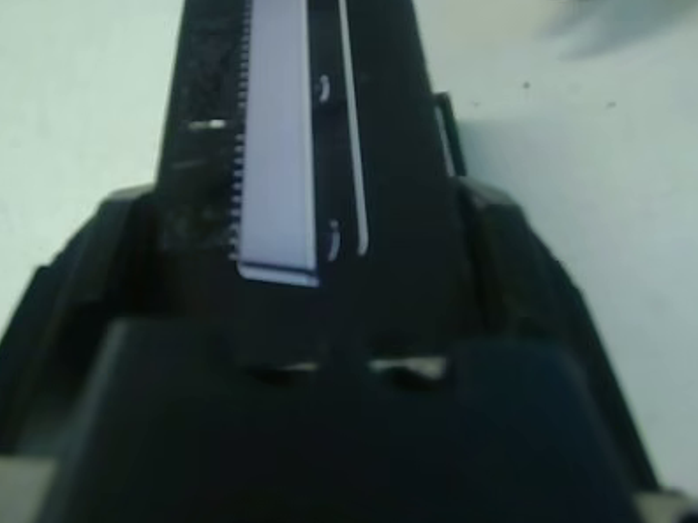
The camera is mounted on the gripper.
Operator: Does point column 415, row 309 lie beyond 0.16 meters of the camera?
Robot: no
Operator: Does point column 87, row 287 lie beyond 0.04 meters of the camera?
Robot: yes
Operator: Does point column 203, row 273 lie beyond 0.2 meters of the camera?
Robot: no
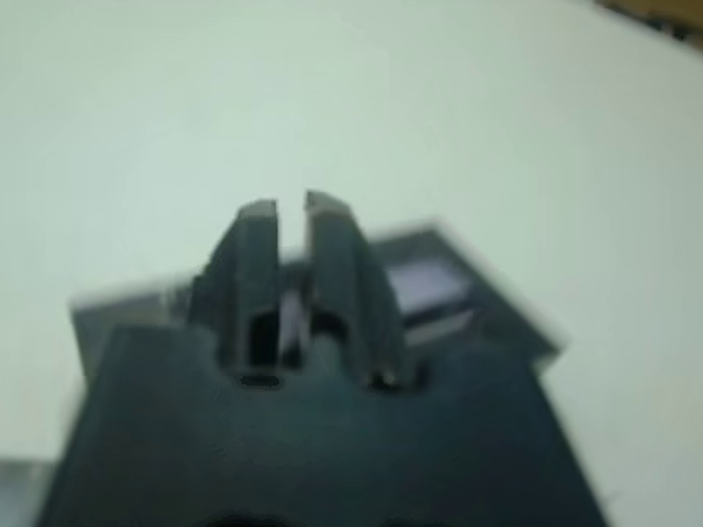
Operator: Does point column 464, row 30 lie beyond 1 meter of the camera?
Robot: no
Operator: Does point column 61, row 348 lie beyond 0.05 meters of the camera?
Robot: yes
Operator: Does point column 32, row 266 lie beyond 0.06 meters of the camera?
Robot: yes
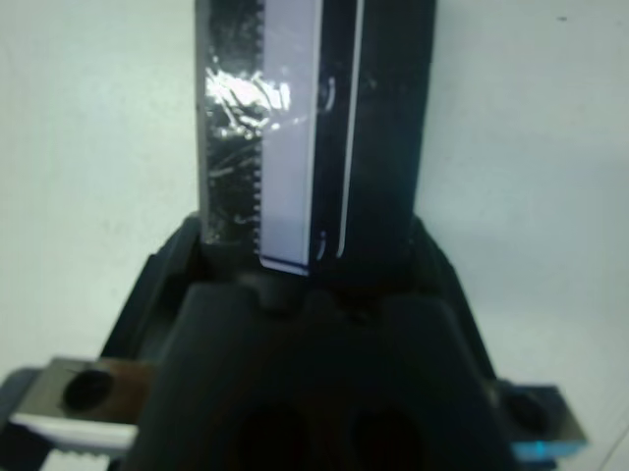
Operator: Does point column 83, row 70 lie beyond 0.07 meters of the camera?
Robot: yes
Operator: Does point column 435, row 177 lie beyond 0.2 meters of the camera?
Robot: no
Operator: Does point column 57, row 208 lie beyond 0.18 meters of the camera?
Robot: no
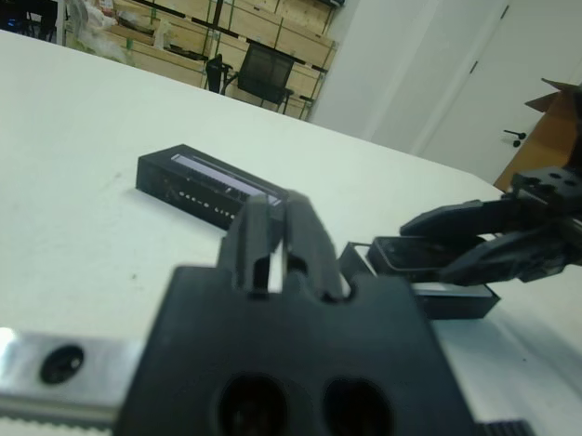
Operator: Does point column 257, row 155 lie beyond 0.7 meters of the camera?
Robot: no
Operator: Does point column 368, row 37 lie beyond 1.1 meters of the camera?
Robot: yes
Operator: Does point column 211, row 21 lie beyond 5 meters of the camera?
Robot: no
